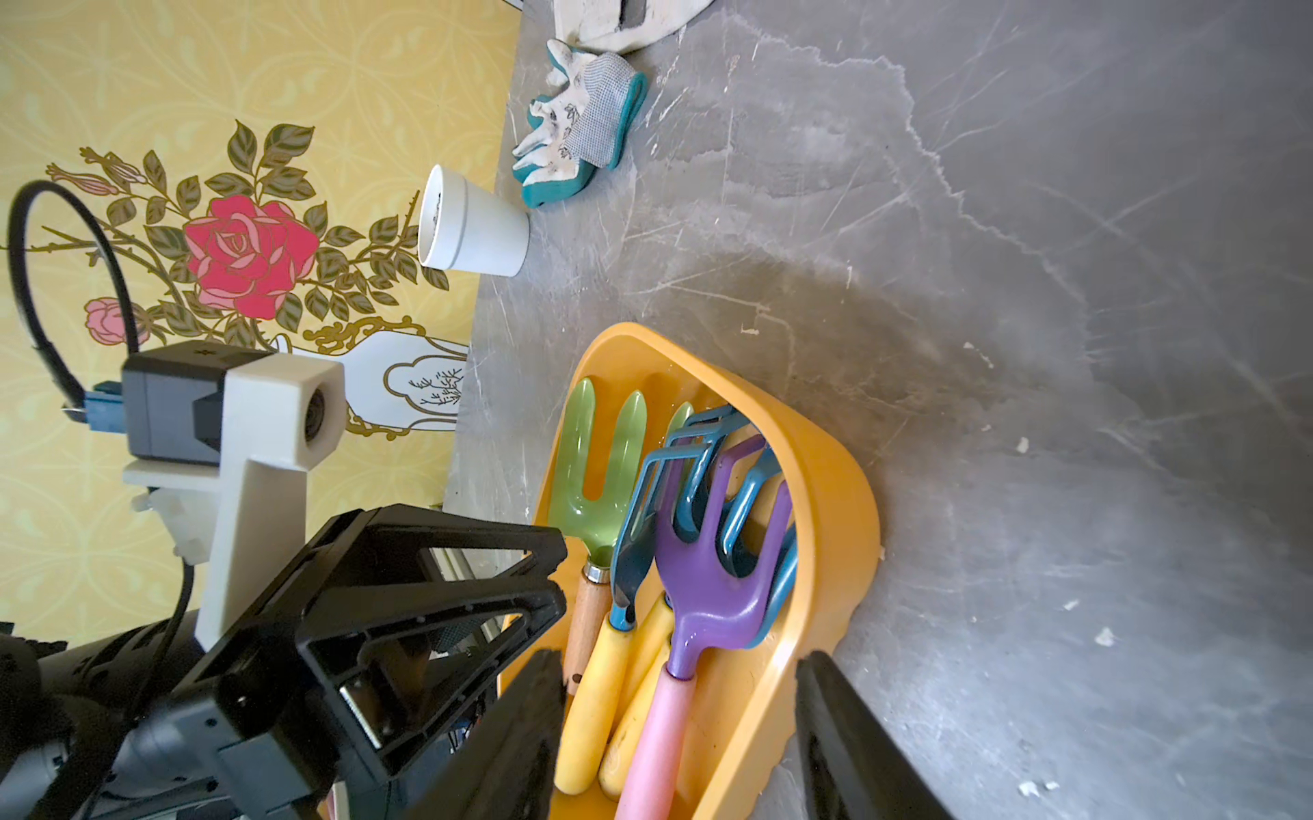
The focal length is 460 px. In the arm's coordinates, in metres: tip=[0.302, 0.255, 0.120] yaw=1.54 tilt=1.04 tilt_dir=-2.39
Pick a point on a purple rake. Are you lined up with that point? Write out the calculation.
Purple rake: pixel (710, 590)
Where the gripper would land if lowered straight down: (820, 634)
Gap right in the picture ≈ -0.072 m
Gap up in the picture ≈ 0.000 m
Picture right, in the arm's axes = (cos(yaw), sin(yaw)) = (cos(1.54), sin(1.54)) = (0.031, 1.000)
Picture up, in the arm's axes = (-sin(yaw), cos(yaw)) = (-1.000, 0.031)
Move = gap right × picture right + gap up × picture up = -0.072 × (0.031, 1.000) + 0.000 × (-1.000, 0.031) = (-0.002, -0.072) m
Goal = tip + move = (0.302, 0.255) + (-0.002, -0.072) = (0.300, 0.183) m
Length of the move = √((-0.002)² + (-0.072)²) = 0.072 m
Lined up (within 0.02 m)? 0.072 ≥ 0.02, so no
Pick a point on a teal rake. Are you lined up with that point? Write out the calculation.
Teal rake: pixel (693, 482)
Where the gripper would land if lowered straight down: (820, 634)
Gap right in the picture ≈ -0.082 m
Gap up in the picture ≈ 0.043 m
Picture right, in the arm's axes = (cos(yaw), sin(yaw)) = (cos(1.54), sin(1.54)) = (0.031, 1.000)
Picture up, in the arm's axes = (-sin(yaw), cos(yaw)) = (-1.000, 0.031)
Move = gap right × picture right + gap up × picture up = -0.082 × (0.031, 1.000) + 0.043 × (-1.000, 0.031) = (-0.046, -0.081) m
Goal = tip + move = (0.302, 0.255) + (-0.046, -0.081) = (0.256, 0.174) m
Length of the move = √((-0.046)² + (-0.081)²) = 0.093 m
Lined up (within 0.02 m)? 0.093 ≥ 0.02, so no
